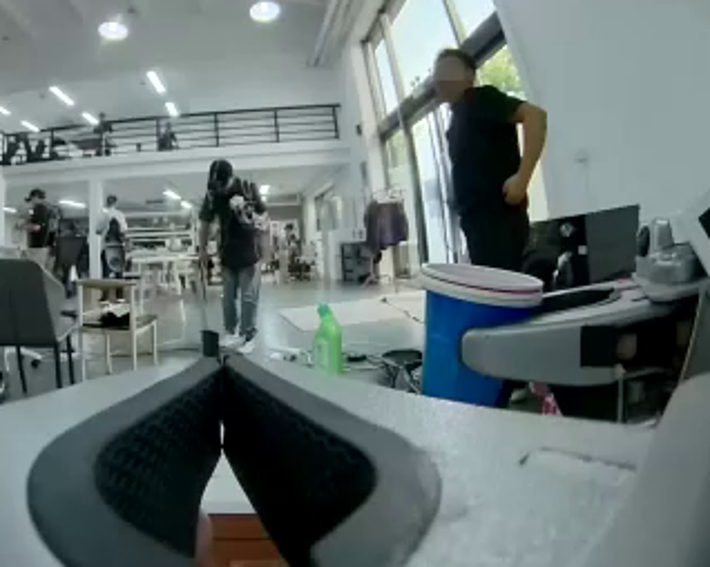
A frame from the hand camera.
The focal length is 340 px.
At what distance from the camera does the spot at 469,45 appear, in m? 3.12
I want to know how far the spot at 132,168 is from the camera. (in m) 4.82
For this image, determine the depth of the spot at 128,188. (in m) 5.19
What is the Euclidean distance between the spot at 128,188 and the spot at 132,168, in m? 0.58
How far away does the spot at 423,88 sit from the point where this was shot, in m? 3.97
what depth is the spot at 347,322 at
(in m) 3.48
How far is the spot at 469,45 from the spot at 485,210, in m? 2.71
